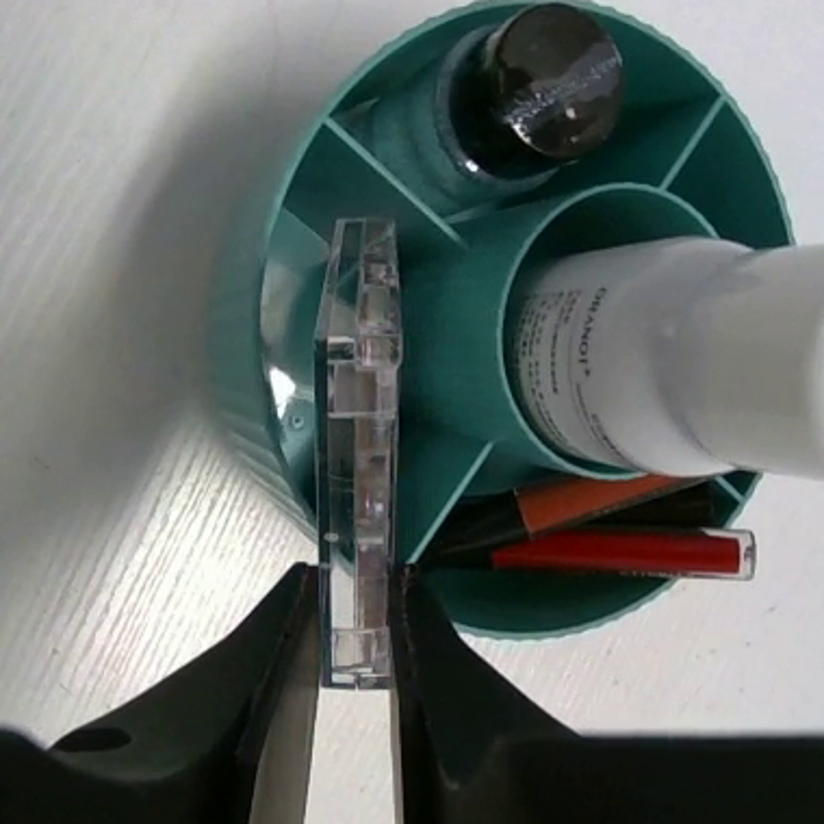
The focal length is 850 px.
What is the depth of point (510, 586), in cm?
23.3
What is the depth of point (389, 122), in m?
0.205
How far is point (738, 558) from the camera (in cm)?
21.7
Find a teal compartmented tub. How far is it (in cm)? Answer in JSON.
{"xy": [681, 170], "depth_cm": 22.3}
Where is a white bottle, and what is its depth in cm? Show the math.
Position in the image: (673, 356)
Edge pixels: (749, 250), (749, 467)
Size in the image = 467 - 250 = 217 px
Real size: about 3.4 cm
Depth = focal length * real size / size in the image = 850 * 3.4 / 217 = 13.3 cm
